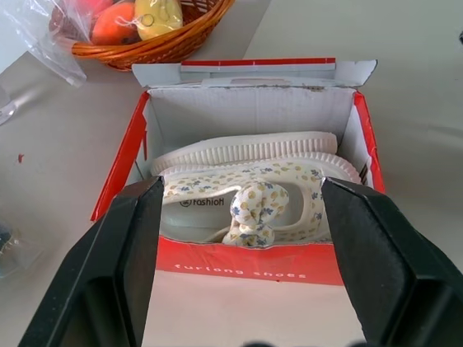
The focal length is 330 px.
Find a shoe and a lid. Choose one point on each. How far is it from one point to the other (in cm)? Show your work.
Shoe: at (259, 147), depth ≈ 26.0 cm
Lid: at (321, 72), depth ≈ 28.3 cm
Difference across the image ≈ 8.9 cm
Depth difference = 28.3 - 26.0 = 2.3 cm
Distance = sqrt(difference across the image^2 + depth difference^2) = sqrt(8.9^2 + 2.3^2) = 9.2 cm
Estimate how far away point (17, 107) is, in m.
0.45
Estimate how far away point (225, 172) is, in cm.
24.2
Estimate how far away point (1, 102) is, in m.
0.42
